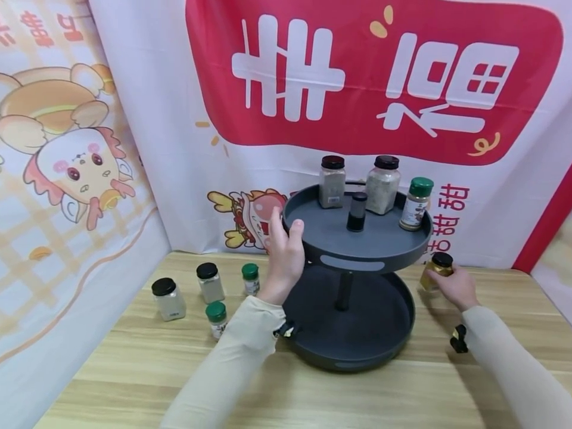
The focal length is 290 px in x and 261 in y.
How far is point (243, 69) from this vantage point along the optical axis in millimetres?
571

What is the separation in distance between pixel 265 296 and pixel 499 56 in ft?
1.990

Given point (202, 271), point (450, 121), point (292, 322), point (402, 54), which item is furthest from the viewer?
point (202, 271)

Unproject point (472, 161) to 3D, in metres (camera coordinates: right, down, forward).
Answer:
(0.406, -0.129, 0.583)

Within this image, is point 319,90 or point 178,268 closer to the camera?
point 319,90

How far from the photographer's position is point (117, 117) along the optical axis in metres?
0.628

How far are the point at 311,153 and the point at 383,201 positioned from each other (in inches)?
8.64

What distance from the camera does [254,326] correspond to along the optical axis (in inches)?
14.70

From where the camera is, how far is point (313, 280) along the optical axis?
2.217ft

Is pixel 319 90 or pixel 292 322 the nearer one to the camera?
pixel 292 322

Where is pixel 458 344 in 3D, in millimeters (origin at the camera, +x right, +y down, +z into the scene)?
(327, 275, 510)

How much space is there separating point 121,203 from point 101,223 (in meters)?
0.066

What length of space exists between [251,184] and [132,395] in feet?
1.660

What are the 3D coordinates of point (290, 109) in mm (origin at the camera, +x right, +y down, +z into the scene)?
(10, -238, 586)

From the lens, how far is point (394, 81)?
0.536 meters

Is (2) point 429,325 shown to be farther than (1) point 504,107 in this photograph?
Yes

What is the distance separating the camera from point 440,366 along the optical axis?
0.528 m

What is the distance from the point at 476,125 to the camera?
554 mm

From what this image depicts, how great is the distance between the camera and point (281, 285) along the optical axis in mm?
395

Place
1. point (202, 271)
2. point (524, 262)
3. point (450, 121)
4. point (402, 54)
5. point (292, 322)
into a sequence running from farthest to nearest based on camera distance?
point (524, 262) > point (202, 271) > point (450, 121) > point (402, 54) > point (292, 322)

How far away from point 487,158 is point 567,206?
255mm

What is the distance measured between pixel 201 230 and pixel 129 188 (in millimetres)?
215

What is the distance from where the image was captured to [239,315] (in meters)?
0.383
